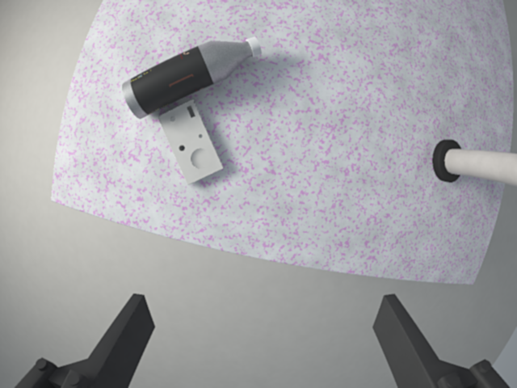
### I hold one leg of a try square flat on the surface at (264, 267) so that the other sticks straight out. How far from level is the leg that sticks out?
90 deg

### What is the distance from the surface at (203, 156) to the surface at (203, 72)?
127 mm

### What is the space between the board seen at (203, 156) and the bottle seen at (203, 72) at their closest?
9 mm

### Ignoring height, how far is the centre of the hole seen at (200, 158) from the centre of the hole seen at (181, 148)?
34 mm

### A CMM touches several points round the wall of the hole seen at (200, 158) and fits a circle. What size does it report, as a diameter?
31 mm

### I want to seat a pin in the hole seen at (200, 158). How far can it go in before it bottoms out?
3 mm

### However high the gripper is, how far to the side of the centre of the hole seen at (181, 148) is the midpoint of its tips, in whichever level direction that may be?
123 mm

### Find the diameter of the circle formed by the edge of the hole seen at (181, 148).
10 mm

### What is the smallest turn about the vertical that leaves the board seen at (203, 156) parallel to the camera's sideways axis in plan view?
66 deg

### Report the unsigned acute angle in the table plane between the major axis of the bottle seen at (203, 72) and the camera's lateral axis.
23 deg

